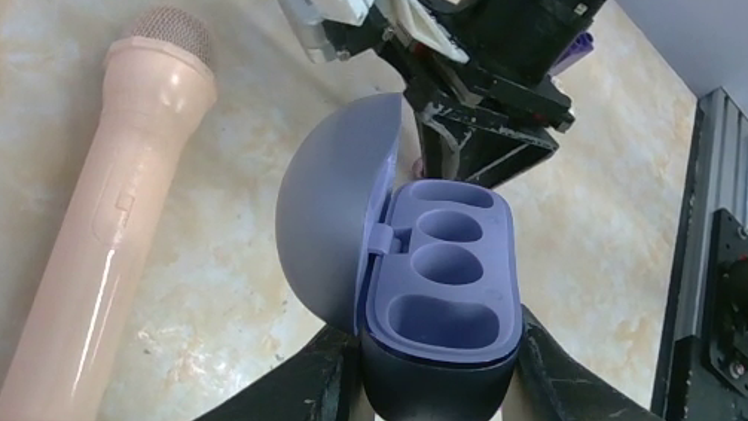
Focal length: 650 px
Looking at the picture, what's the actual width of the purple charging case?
About 0.06 m, judging by the image.
